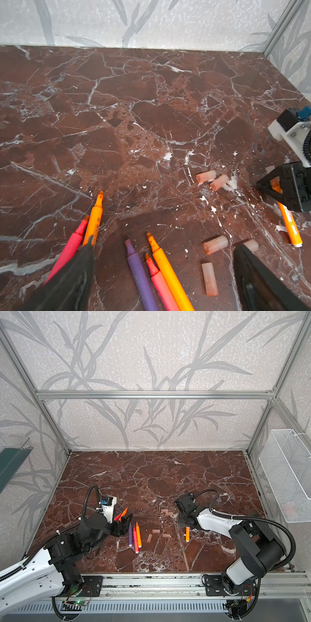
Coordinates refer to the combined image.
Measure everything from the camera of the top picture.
From the hand's current position, the capped orange pen located at (288, 223) is to the right.
The fingertips will meet the pink-red pen located at (158, 280) after a gripper-frame move of 0.2 inches left, 5.8 inches down and 2.8 inches forward.
The purple pen located at (140, 271) lies roughly 6.4 inches from the fingertips.
In the gripper's forward direction, the gap from the tips to the capped orange pen located at (288, 223) measures 6.2 inches.
